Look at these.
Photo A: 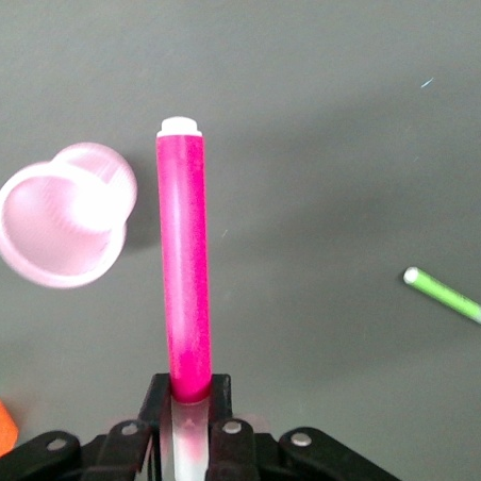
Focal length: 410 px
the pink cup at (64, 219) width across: 3.6 inches
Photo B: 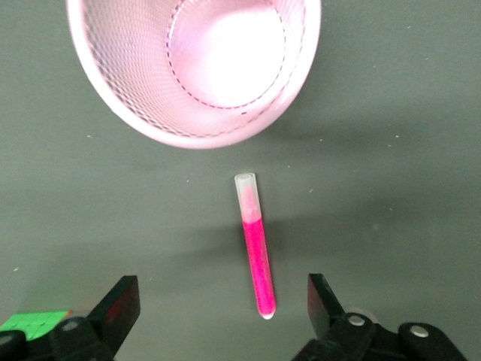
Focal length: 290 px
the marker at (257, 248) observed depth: 9.2 inches
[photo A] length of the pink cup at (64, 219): 5.1 inches
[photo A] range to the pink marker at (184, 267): 5.3 inches
